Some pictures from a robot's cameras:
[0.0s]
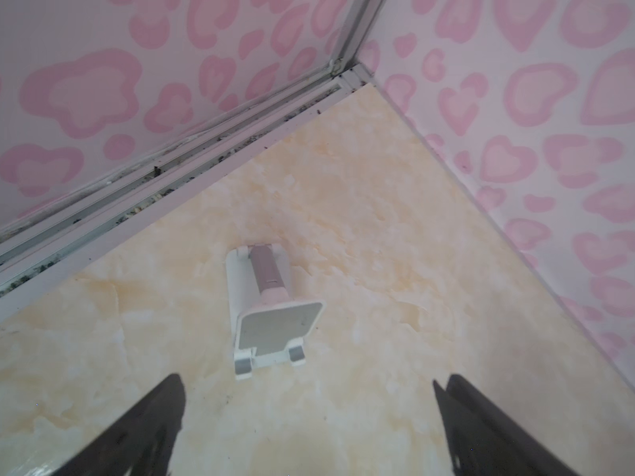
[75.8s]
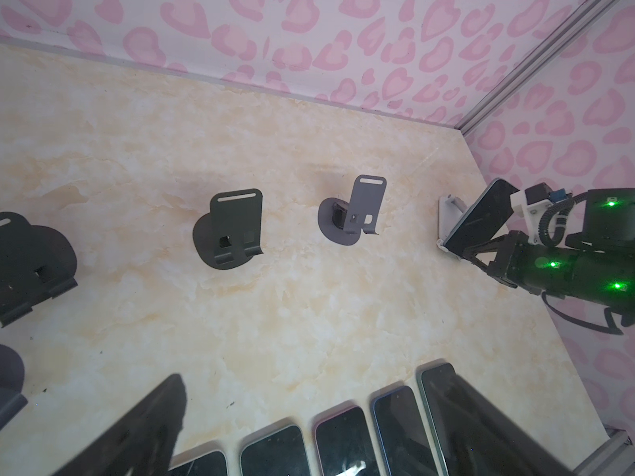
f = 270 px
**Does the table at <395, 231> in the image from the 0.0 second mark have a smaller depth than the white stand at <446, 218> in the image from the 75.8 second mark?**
yes

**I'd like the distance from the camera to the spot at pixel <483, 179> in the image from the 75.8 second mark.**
76.5 cm

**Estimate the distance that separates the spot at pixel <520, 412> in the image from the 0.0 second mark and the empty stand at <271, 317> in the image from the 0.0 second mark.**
37.2 cm

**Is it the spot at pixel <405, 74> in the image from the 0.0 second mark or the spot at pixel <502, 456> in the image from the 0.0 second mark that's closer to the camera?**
the spot at pixel <502, 456> in the image from the 0.0 second mark

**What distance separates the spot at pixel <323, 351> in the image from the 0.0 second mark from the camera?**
28.5 cm

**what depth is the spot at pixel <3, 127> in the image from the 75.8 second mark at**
31.0 cm

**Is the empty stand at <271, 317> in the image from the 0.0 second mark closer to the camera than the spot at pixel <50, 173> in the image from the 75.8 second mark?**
yes

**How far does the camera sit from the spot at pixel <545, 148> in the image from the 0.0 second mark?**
36.5 cm

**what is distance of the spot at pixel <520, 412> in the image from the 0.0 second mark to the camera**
35.1 cm

